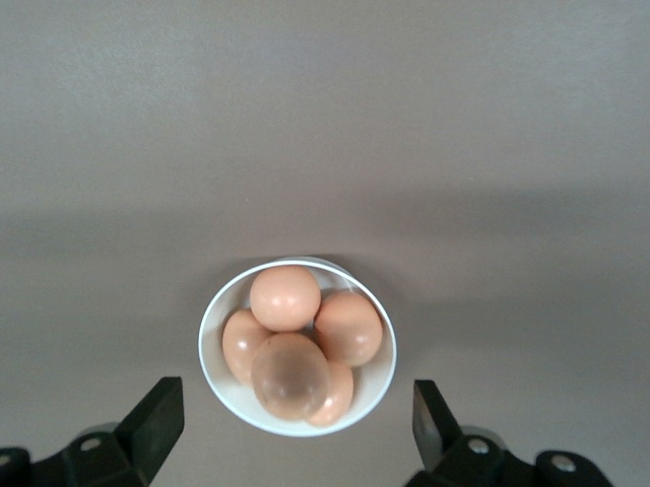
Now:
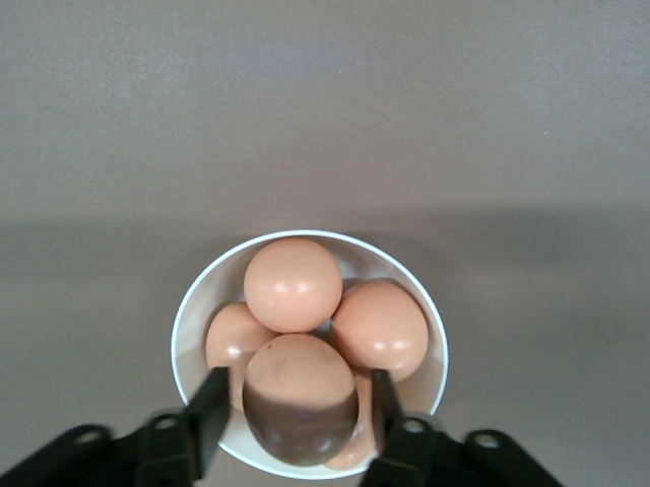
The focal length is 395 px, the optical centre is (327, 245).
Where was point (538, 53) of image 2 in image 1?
[464, 121]
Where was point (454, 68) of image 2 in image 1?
[402, 132]
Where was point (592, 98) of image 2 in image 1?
[506, 153]
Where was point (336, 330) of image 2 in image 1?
[317, 328]
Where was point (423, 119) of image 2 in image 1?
[380, 170]
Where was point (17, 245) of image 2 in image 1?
[75, 266]
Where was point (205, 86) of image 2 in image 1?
[216, 148]
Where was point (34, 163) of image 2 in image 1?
[86, 206]
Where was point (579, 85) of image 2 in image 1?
[495, 144]
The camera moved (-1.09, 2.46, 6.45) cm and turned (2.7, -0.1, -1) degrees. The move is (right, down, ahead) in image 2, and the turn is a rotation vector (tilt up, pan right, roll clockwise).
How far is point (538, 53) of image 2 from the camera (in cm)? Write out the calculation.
Match in image 1: (464, 121)
Lens distortion: small
Without the rotation = (464, 121) rotated by (-2.7, 0.1, 1) degrees = (465, 143)
Disparity in y = 143 - 53 = 90 px
Pixels from centre = 143 - 245 = -102 px
Depth = (focal length * move down - pixels from centre * move ahead) / disparity = (395 * 2.46 - (-102) * 6.45) / 90 = (971.7 - (-657.9)) / 90 = 1629.6 / 90 = 18.1 cm
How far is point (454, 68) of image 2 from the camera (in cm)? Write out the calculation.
Match in image 1: (402, 132)
Lens distortion: small
Without the rotation = (402, 132) rotated by (-2.7, 0.1, 1) degrees = (404, 153)
Disparity in y = 153 - 68 = 85 px
Pixels from centre = 153 - 245 = -92 px
Depth = (focal length * move down - pixels from centre * move ahead) / disparity = (395 * 2.46 - (-92) * 6.45) / 85 = (971.7 - (-593.4)) / 85 = 1565.1 / 85 = 18.4 cm
